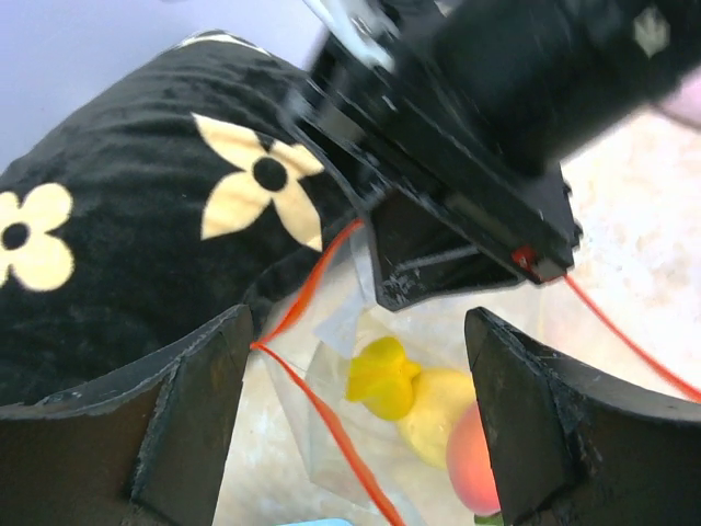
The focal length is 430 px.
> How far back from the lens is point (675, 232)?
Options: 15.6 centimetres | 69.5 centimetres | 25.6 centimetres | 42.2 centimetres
42.2 centimetres
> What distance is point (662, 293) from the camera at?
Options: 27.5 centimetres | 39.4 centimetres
39.4 centimetres
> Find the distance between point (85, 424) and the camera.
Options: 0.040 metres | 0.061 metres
0.061 metres
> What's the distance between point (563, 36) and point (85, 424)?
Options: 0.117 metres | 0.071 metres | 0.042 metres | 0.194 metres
0.117 metres
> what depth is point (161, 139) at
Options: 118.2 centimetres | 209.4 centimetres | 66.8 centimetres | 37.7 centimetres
37.7 centimetres
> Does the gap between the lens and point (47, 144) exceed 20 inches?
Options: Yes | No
No
